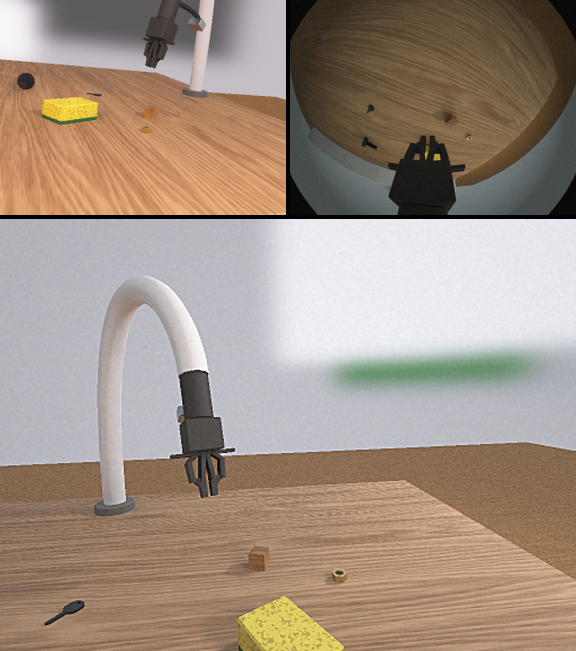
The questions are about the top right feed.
Q1. Should the end effector go left or right so it's aligned with the cube @ (451, 120)?
A1. right

Q2. Looking at this frame, how far are the fingertips from the bolt, in meters? Digits only.
A2. 0.351

Q3. How far to the side of the end effector does the key lie, in meters? Digits only. Count right as positive.
A3. -0.194

Q4. What's the approach distance from the fingertips to the key, in meters? Digits only.
A4. 0.111

Q5. Give me the range from the camera to the cube @ (451, 120). Report lengths in meters. Digits only.
A5. 0.267

Q6. Should the arm shift up or down, in the image from its camera, to be aimed at the key?
A6. up

